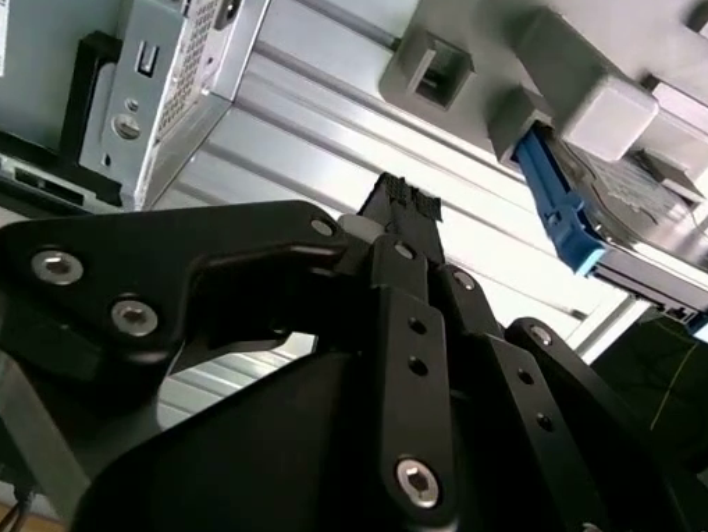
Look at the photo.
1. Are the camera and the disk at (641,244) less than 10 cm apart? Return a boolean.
False
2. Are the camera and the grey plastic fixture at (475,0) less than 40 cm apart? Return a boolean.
True
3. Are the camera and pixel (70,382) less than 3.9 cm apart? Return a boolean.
False
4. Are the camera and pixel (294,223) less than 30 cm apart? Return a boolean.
True
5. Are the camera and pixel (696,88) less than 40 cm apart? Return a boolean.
True
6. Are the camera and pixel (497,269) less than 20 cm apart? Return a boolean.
False
